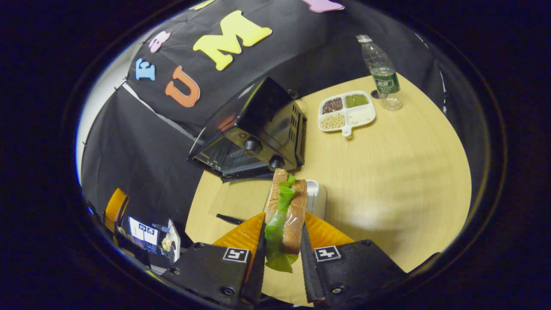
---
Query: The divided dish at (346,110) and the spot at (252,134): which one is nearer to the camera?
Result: The spot at (252,134)
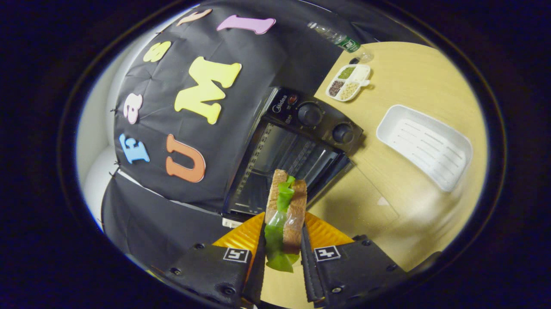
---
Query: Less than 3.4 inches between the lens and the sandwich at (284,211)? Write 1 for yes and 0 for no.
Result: 0
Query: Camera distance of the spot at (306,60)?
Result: Approx. 19 inches
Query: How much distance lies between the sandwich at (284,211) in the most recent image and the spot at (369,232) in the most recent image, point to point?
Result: Approx. 7 inches
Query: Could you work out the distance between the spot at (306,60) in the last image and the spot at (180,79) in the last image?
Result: Approx. 25 inches
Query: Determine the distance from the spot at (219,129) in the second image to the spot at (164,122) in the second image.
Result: Approx. 15 inches
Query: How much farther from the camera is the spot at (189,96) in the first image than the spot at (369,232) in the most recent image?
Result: 21 inches
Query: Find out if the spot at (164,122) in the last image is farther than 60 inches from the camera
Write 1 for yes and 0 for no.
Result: 0
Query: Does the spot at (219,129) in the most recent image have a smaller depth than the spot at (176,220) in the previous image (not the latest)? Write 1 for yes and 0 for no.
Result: 1
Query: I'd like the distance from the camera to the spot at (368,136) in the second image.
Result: Approx. 10 inches
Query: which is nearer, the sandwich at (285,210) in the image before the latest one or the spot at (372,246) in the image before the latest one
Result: The spot at (372,246) in the image before the latest one
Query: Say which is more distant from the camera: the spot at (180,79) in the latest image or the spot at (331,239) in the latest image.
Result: The spot at (180,79) in the latest image
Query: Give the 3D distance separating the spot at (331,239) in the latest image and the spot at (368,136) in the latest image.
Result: Approx. 10 inches
